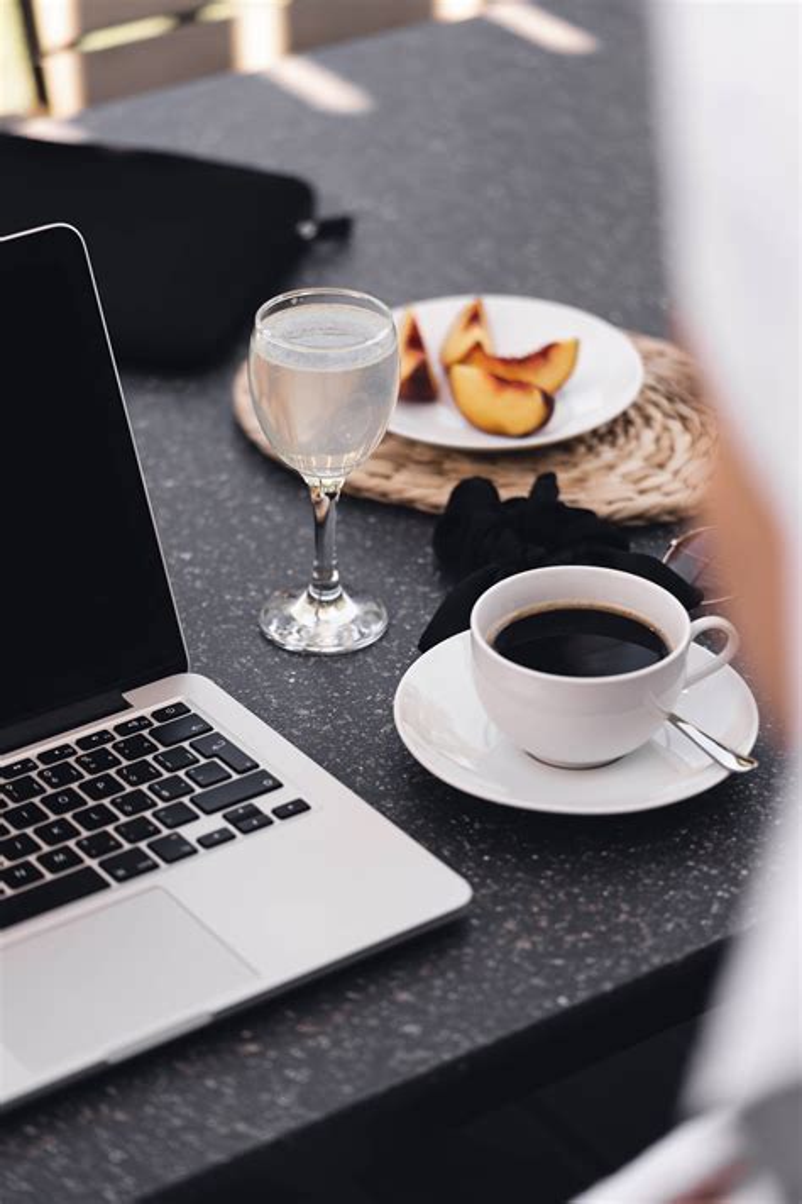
Quick question, how long is the white saucer at x=537, y=784?
(A) 25.5 cm
(B) 10.3 cm
(C) 16.2 cm
(D) 6.5 cm
C
To grasp the white coffee cup, what opening width is needed?
(A) 8.9 cm
(B) 22.2 cm
(C) 14.1 cm
A
Along whichever side is longest, how long is the wine glass?
(A) 5.7 cm
(B) 10.1 cm
(C) 32.4 cm
(D) 18.1 cm
D
From the camera, how far is the white coffee cup?
(A) 110.2 cm
(B) 217.4 cm
(C) 847.2 cm
(D) 429.2 cm
A
